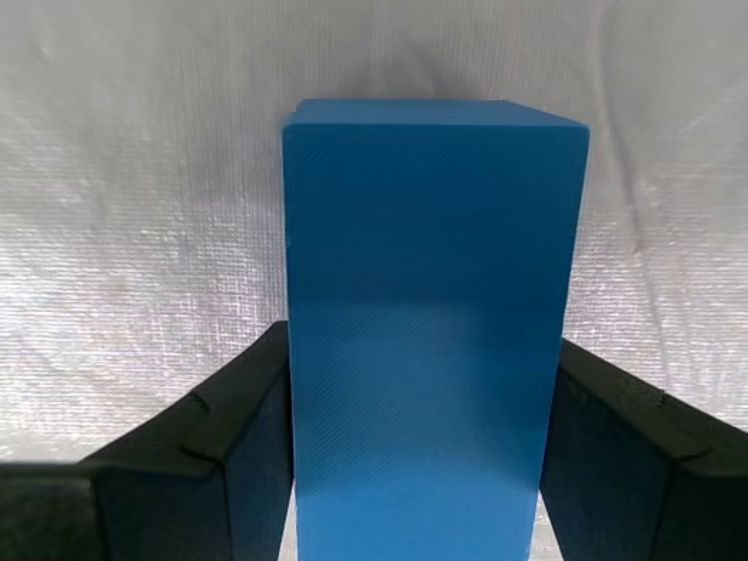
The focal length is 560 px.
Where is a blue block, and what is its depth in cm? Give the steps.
Position in the image: (432, 209)
Edge pixels: (291, 343), (559, 343)
Span in pixels = 559 - 291 = 268 px
Physical span: about 3.9 cm
Depth = focal length * physical span / span in pixels = 560 * 3.9 / 268 = 8.1 cm
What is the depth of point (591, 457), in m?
0.074
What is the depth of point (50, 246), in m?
0.123
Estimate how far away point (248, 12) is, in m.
0.108
